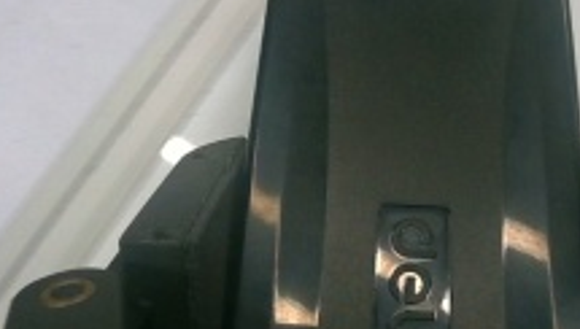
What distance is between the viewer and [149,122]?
0.408ft

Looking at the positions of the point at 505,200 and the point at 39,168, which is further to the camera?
the point at 39,168

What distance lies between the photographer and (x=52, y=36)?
0.499 feet

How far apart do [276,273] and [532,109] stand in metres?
0.043

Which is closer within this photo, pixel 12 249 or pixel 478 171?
pixel 478 171

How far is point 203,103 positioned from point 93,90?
3.4cm

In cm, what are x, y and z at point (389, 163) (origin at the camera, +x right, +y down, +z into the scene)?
(1.4, 0.0, 8.1)

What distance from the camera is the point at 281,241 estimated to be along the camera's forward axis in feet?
0.260

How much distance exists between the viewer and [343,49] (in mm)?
90

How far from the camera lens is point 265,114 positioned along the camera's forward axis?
0.289ft

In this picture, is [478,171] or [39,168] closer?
[478,171]

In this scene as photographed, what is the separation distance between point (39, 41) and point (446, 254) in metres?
0.119

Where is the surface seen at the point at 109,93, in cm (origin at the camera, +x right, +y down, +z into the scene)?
(-4.1, -1.6, 14.3)

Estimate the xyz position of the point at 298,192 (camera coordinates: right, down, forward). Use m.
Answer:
(0.001, 0.004, 0.082)

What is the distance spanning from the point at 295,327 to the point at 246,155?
2.7cm

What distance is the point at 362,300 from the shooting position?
0.243 ft

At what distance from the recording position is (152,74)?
0.428 feet

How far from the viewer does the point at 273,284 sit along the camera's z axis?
0.077 meters

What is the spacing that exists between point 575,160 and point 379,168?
0.028 metres

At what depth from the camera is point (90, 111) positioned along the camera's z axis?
141 mm
